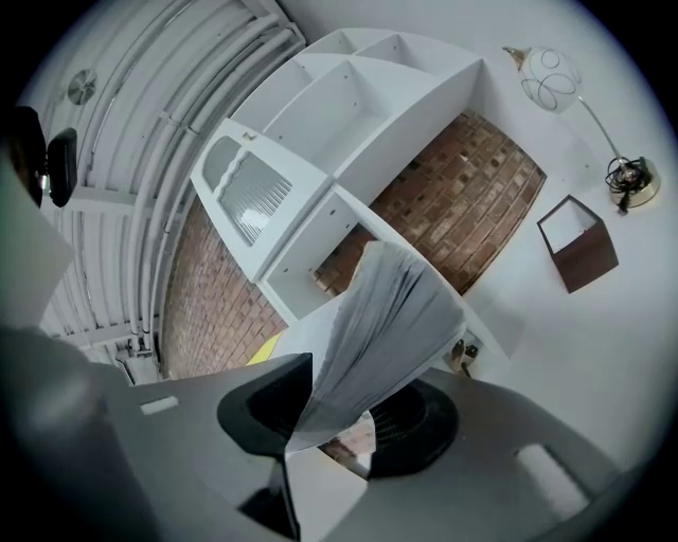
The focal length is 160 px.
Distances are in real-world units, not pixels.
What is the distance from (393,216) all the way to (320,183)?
0.363 m

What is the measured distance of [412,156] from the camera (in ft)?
1.453

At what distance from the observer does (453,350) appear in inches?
12.73

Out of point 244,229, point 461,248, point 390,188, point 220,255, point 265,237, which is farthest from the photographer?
point 220,255

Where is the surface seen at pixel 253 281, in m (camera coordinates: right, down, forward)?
(-0.212, 0.020, 0.371)

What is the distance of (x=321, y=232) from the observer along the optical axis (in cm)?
39.8

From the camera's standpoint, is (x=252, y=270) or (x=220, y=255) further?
(x=220, y=255)

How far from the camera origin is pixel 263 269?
363 millimetres

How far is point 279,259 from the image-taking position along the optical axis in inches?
14.01

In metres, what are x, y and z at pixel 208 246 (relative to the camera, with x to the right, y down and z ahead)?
(-0.908, -0.187, 0.927)

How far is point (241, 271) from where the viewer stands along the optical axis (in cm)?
81.7

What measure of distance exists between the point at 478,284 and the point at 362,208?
1.493 ft

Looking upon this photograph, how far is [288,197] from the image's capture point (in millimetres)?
322

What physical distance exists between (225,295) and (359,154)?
1.034 metres

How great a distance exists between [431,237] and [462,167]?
0.320m

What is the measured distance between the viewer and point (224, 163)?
43.8 cm

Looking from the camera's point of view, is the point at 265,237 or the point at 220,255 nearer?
the point at 265,237

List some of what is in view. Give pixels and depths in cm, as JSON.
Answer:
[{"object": "shelf", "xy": [318, 138], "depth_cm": 50.5}]
